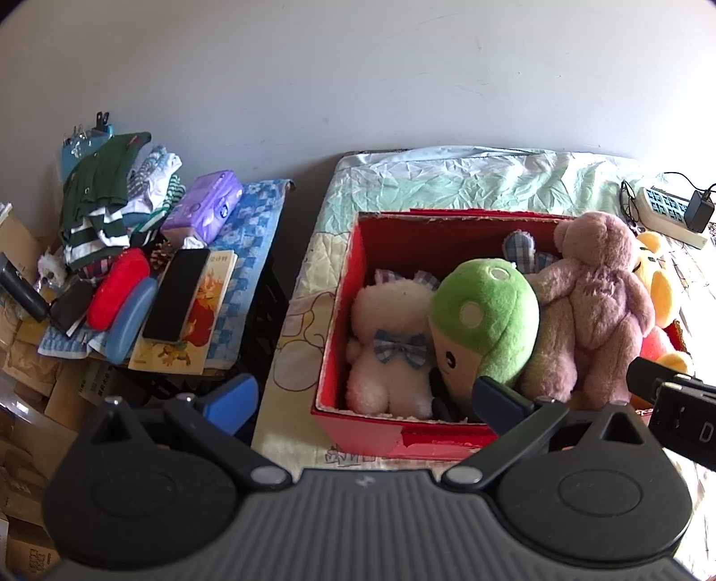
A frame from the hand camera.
At what distance from the camera does the blue checked cloth near 251,233 appear? [inches] A rough figure will do.
Answer:
Roughly 20 inches.
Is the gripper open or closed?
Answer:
It is open.
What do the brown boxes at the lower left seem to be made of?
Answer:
Cardboard.
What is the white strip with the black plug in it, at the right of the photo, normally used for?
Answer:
It is used to supply power to several electrical devices from one outlet.
